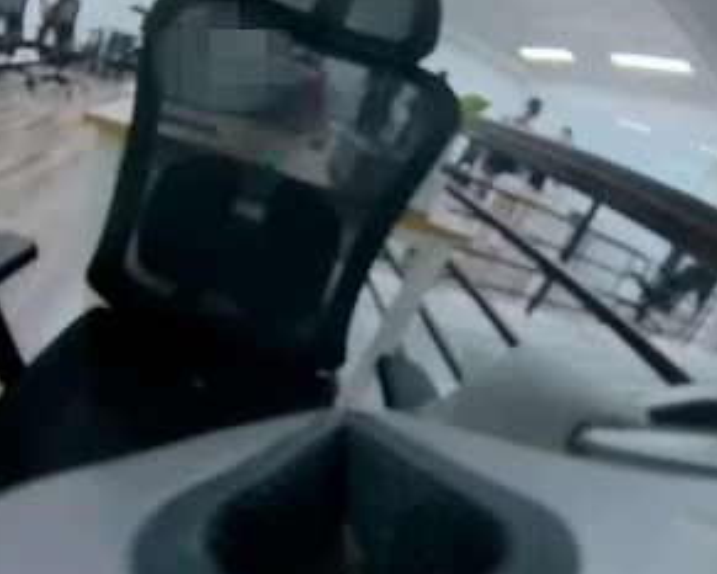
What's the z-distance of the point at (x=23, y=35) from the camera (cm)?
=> 235.6 cm
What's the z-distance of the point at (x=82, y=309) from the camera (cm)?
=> 105.3 cm
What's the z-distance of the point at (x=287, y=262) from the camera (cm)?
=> 57.6 cm
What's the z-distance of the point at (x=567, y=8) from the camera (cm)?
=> 350.1 cm
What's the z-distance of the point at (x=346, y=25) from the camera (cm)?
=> 48.2 cm
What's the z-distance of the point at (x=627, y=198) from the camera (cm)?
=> 53.6 cm
